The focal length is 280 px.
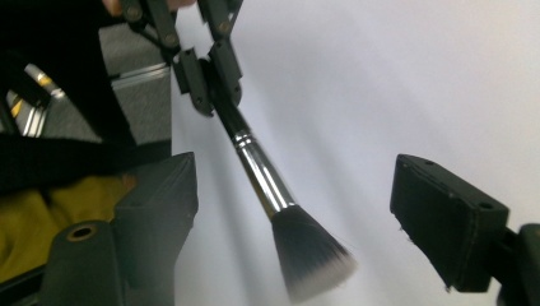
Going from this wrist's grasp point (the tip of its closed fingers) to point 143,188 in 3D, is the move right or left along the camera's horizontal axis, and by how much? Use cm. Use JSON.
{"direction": "left", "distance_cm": 4.1}

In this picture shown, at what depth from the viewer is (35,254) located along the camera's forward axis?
0.821 feet

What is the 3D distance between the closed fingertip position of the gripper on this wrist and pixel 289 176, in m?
0.120

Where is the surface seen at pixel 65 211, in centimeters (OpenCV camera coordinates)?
(-22.0, 6.4, 29.6)

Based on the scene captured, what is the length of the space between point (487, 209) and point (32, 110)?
5.670 feet

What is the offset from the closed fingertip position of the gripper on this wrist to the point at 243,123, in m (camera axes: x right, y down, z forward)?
(-0.022, -0.021, 0.028)

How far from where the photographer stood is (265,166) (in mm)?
120

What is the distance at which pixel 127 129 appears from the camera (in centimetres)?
52.0

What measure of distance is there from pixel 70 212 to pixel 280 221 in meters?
0.294

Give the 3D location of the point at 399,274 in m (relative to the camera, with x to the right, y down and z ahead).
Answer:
(0.087, 0.082, 0.185)

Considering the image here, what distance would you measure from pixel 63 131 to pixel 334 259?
60.10 inches

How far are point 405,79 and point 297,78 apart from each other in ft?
0.351

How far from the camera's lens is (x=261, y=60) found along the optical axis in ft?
1.010

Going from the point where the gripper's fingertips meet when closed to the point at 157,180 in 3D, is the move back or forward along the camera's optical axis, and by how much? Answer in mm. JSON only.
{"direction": "back", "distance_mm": 37}

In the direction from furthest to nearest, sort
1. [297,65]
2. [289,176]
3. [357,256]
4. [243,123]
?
[297,65] > [289,176] > [357,256] > [243,123]

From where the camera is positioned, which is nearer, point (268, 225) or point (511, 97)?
point (268, 225)

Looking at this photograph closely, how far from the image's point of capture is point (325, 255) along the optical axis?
93 millimetres

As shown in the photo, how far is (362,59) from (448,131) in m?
0.114

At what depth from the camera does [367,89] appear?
27.1 centimetres

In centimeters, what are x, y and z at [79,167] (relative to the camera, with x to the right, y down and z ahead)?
(-23.3, 1.9, 33.7)

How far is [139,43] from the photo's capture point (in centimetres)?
153.7

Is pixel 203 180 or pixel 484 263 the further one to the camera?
pixel 203 180

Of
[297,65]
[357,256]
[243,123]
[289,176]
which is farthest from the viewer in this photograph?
[297,65]

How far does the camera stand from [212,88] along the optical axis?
16.2cm

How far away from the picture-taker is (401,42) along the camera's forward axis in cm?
30.0

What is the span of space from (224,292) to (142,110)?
124.6 cm

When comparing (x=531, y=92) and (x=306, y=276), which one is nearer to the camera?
(x=306, y=276)
